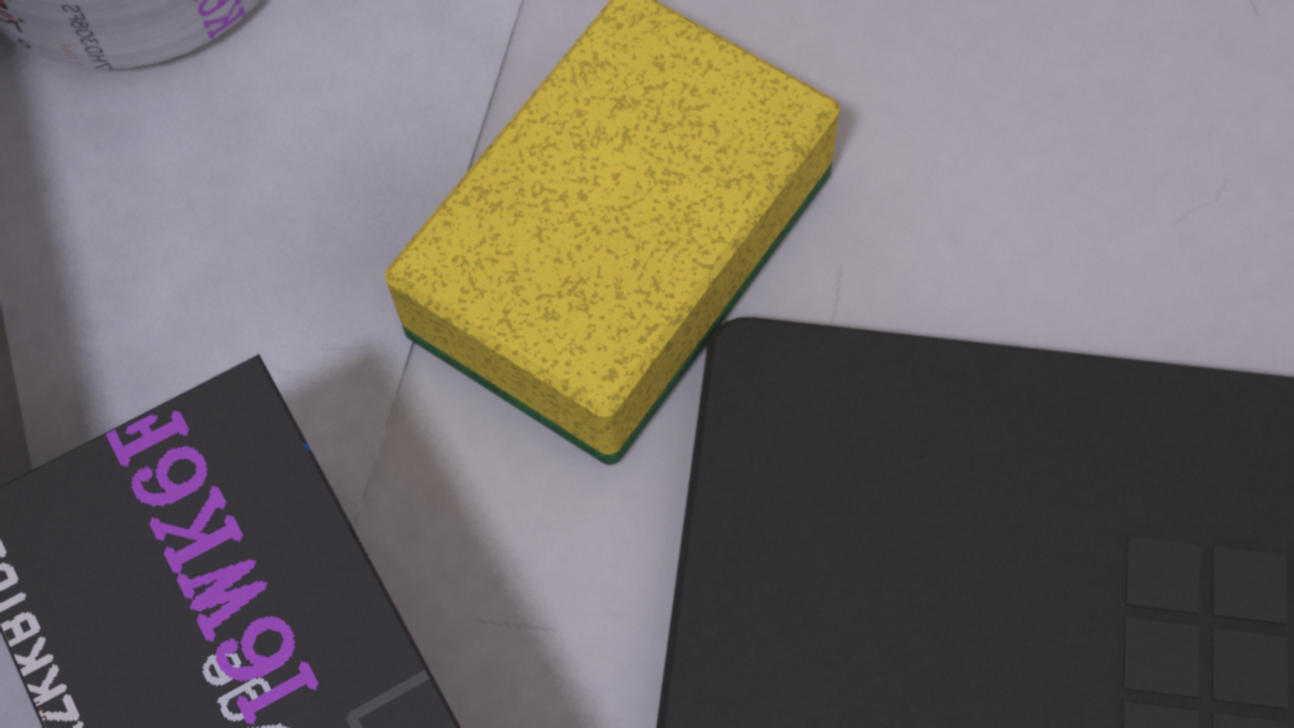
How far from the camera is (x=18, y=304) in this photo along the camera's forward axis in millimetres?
439

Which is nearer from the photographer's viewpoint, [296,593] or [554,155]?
[296,593]

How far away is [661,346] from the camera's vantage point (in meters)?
0.396

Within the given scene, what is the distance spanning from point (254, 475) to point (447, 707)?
6.1cm

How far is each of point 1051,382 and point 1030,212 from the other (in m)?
0.054

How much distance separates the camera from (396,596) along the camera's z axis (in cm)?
40.9

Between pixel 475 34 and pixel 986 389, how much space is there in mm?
166

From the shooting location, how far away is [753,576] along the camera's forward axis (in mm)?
396

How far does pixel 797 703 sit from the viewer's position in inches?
15.11

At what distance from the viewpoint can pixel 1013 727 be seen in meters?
0.381

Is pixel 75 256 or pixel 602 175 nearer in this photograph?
pixel 602 175

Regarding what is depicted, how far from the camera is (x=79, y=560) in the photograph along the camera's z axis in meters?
0.339

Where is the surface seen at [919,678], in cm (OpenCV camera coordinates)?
(6.0, 6.9, 38.5)

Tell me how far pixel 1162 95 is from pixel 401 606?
23.5 centimetres

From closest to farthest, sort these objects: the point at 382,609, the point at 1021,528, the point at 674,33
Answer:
the point at 382,609 → the point at 1021,528 → the point at 674,33

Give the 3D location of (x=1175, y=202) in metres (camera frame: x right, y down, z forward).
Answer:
(0.134, -0.041, 0.446)

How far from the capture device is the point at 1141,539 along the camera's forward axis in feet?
1.300
